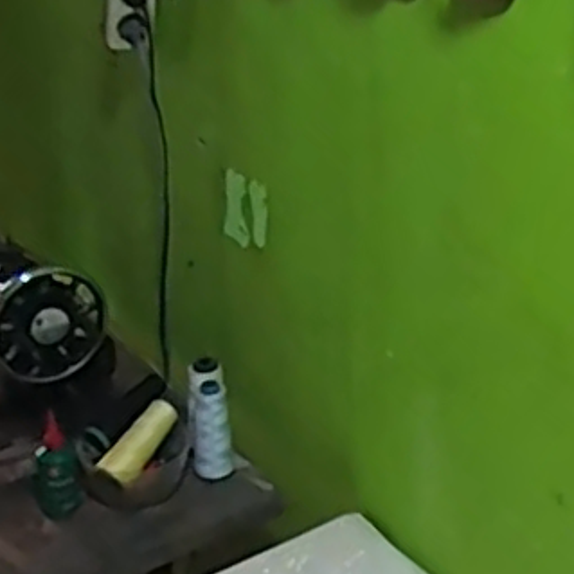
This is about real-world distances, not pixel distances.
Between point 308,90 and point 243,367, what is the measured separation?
0.386m

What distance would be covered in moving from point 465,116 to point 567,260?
0.502 feet

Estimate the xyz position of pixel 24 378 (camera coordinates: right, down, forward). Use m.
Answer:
(-0.300, 0.104, 1.178)

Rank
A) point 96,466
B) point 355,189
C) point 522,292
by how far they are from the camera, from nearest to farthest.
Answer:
point 522,292
point 355,189
point 96,466

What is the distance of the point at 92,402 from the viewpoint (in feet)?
4.114

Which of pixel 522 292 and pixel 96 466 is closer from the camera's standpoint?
pixel 522 292

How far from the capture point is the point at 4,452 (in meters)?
1.198

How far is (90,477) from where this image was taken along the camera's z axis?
112.7 centimetres

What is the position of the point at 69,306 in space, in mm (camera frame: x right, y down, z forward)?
(-247, 22, 1167)

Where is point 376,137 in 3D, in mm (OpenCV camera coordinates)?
(85, -141, 951)

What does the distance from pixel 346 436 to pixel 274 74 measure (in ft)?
1.315

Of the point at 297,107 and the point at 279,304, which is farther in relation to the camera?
the point at 279,304

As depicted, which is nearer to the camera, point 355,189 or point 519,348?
point 519,348

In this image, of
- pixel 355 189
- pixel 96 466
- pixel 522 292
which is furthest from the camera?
pixel 96 466

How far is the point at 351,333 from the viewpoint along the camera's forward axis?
107.7 cm

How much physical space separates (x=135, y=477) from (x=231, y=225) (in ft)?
0.992

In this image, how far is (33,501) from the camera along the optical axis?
109.9cm

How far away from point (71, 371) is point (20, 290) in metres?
0.144

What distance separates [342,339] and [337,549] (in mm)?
219

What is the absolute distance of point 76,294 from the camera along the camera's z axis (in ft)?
3.811

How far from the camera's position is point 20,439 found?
1195 mm

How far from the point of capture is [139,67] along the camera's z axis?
124.8 cm

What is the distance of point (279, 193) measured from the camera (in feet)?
3.647
